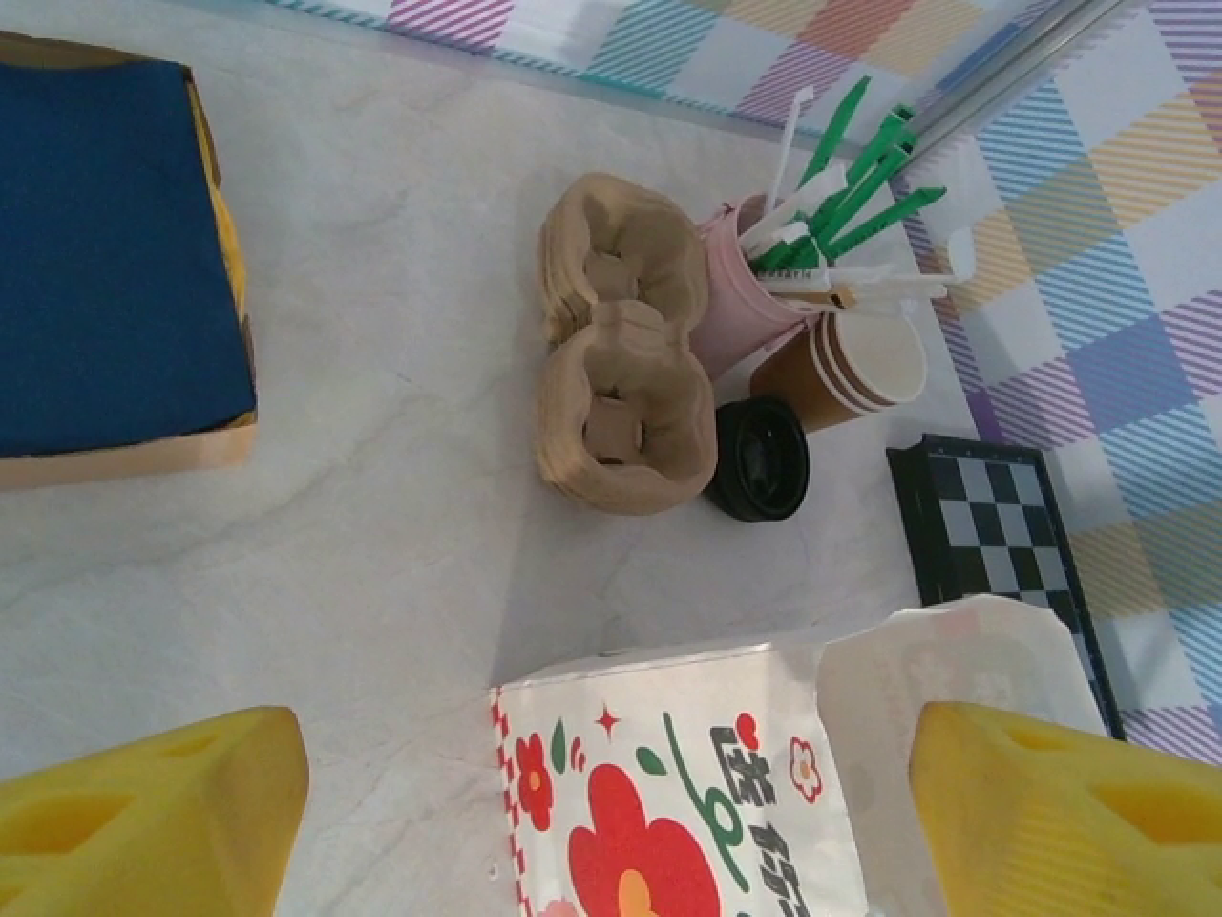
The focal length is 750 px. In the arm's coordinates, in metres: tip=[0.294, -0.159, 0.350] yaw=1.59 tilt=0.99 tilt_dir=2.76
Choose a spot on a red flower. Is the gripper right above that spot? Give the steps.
Red flower: at (531, 768)
Going straight down, the gripper lands at: (243, 787)
Error right in the picture ~ 0.128 m
Error up in the picture ~ 0.009 m
Picture right, in the arm's axes = (cos(yaw), sin(yaw)) = (cos(1.59), sin(1.59)) = (-0.019, 1.000)
Picture up, in the arm's axes = (-sin(yaw), cos(yaw)) = (-1.000, -0.019)
Move = error right * picture right + error up * picture up = 0.128 * (-0.019, 1.000) + 0.009 * (-1.000, -0.019) = (-0.011, 0.128) m
Goal = tip + move = (0.294, -0.159) + (-0.011, 0.128) = (0.283, -0.031) m
Distance to move = sqrt((-0.011)**2 + 0.128**2) = 0.128 m
Lined up (within 0.02 m)? 0.128 >= 0.02, so no
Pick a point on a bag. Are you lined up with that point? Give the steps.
Bag: at (707, 782)
Going straight down, the gripper lands at: (243, 787)
Error right in the picture ~ 0.126 m
Error up in the picture ~ -0.001 m
Picture right, in the arm's axes = (cos(yaw), sin(yaw)) = (cos(1.59), sin(1.59)) = (-0.019, 1.000)
Picture up, in the arm's axes = (-sin(yaw), cos(yaw)) = (-1.000, -0.019)
Move = error right * picture right + error up * picture up = 0.126 * (-0.019, 1.000) + (-0.001) * (-1.000, -0.019) = (-0.001, 0.126) m
Goal = tip + move = (0.294, -0.159) + (-0.001, 0.126) = (0.293, -0.033) m
Distance to move = sqrt((-0.001)**2 + 0.126**2) = 0.126 m
Lined up (within 0.02 m)? 0.126 >= 0.02, so no
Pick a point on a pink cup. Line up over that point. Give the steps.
Pink cup: at (745, 316)
Going straight down, the gripper lands at: (243, 787)
Error right in the picture ~ 0.249 m
Error up in the picture ~ 0.290 m
Picture right, in the arm's axes = (cos(yaw), sin(yaw)) = (cos(1.59), sin(1.59)) = (-0.019, 1.000)
Picture up, in the arm's axes = (-sin(yaw), cos(yaw)) = (-1.000, -0.019)
Move = error right * picture right + error up * picture up = 0.249 * (-0.019, 1.000) + 0.290 * (-1.000, -0.019) = (-0.295, 0.243) m
Goal = tip + move = (0.294, -0.159) + (-0.295, 0.243) = (-0.001, 0.084) m
Distance to move = sqrt((-0.295)**2 + 0.243**2) = 0.382 m
Lined up before the move (within 0.02 m)? 0.382 >= 0.02, so no
